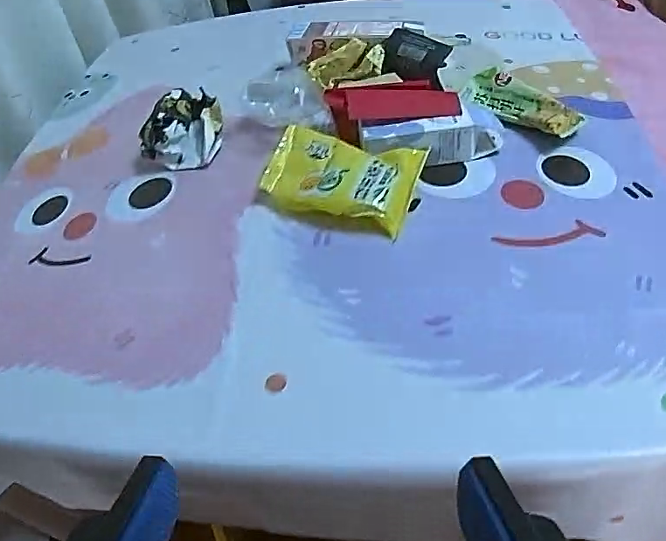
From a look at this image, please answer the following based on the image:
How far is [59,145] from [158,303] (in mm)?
322

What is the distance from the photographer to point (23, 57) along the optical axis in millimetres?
615

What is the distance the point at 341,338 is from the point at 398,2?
0.554 meters

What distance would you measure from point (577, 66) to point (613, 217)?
245mm

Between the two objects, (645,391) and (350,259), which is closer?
(645,391)

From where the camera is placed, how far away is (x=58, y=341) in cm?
35.5

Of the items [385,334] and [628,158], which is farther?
[628,158]

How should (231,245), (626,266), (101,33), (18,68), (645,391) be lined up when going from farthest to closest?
(101,33) → (18,68) → (231,245) → (626,266) → (645,391)

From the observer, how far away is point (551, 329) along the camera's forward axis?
30.3 centimetres

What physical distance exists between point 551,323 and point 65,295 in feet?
1.153

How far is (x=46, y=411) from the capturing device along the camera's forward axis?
12.46 inches

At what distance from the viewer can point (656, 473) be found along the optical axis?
0.801ft

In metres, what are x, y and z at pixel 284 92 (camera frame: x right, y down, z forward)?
(-0.040, -0.149, 0.430)

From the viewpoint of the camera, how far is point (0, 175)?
0.621m

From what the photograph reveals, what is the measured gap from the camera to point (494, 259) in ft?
1.133

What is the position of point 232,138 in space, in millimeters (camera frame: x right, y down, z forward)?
(-94, -125, 490)

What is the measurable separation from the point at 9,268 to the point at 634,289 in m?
0.502

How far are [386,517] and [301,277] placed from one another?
165mm

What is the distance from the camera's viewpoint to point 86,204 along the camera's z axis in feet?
1.521

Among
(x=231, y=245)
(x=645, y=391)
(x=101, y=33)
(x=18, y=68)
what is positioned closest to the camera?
(x=645, y=391)

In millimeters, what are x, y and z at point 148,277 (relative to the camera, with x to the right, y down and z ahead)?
(-137, 4, 383)

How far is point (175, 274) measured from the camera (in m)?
0.380
